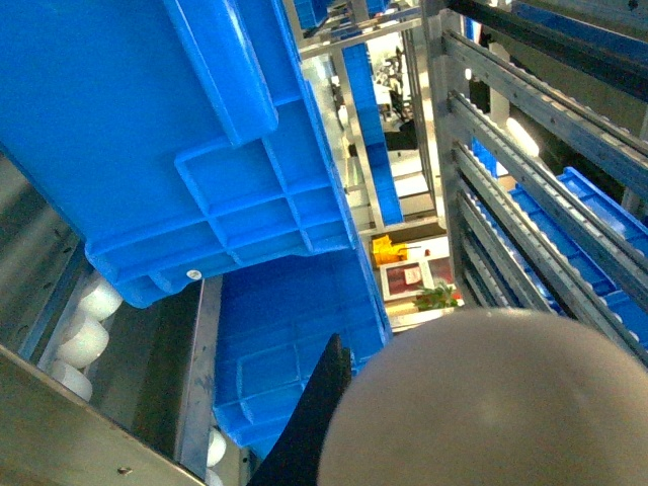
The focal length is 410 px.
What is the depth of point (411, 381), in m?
0.073
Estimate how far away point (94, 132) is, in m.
0.203
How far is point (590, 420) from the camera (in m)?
0.061
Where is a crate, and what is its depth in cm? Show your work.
Position in the image: (178, 149)
Edges: (21, 170), (309, 87)
Size in the image = sqrt((309 - 21)^2 + (170 - 87)^2) = 300 px
Actual size ≈ 15.9 cm
Depth = focal length * actual size / size in the image = 410 * 15.9 / 300 = 21.7 cm
